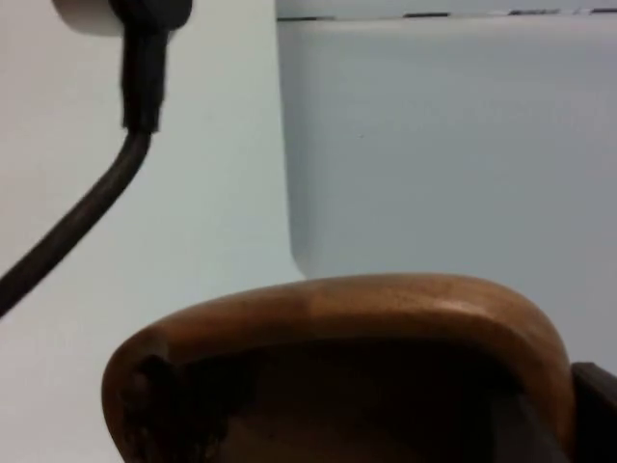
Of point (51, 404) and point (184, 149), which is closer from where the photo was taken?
point (51, 404)

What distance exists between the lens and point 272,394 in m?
0.129

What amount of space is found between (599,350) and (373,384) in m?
0.515

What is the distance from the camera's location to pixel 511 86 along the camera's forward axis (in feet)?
1.723

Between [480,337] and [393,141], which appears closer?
[480,337]

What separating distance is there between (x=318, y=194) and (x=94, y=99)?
0.949 ft

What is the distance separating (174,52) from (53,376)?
25.9cm

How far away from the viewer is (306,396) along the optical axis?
0.128m

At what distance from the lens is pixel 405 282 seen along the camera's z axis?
0.351 feet

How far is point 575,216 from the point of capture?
1.761ft

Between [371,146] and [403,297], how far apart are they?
0.507 meters

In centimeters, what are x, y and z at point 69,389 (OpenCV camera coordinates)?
(-17.4, 10.3, 43.4)

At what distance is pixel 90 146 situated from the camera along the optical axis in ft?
1.358

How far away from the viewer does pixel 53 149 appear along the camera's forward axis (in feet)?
1.283

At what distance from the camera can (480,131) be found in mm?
548

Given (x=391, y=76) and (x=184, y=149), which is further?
(x=391, y=76)

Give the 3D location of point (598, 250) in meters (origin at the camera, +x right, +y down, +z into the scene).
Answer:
(0.261, 0.002, 0.532)

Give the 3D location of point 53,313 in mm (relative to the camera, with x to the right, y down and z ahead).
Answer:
(-177, 46, 412)

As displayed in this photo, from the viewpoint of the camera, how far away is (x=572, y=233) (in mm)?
540

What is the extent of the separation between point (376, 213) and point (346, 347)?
1.660 ft

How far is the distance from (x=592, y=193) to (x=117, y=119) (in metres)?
0.404

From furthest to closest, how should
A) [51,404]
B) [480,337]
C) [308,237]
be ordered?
1. [308,237]
2. [51,404]
3. [480,337]

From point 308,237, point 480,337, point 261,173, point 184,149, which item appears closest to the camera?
point 480,337
